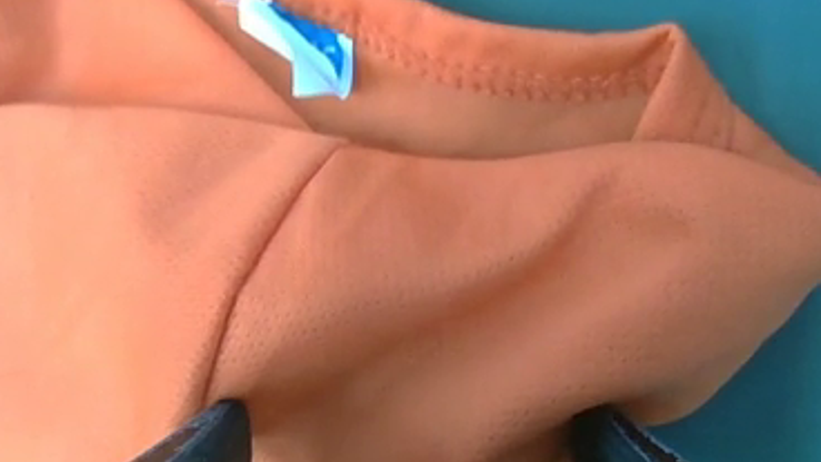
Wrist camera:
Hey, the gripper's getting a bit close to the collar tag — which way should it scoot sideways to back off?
Right.
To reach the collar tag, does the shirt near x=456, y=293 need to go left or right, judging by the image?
Left.
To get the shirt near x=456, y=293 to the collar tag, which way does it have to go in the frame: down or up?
Up.
